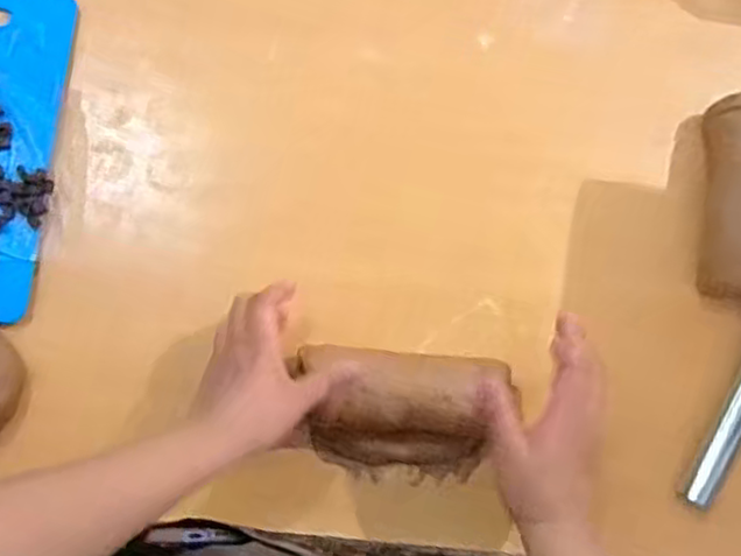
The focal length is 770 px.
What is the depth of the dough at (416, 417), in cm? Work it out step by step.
Edges: (296, 369), (512, 388)
Actual span ≈ 16.1 cm
Apparent span = √((512 - 296)² + (388 - 369)²) = 217 px
Depth = focal length × actual span / apparent span = 770 × 16.1 / 217 = 57.1 cm
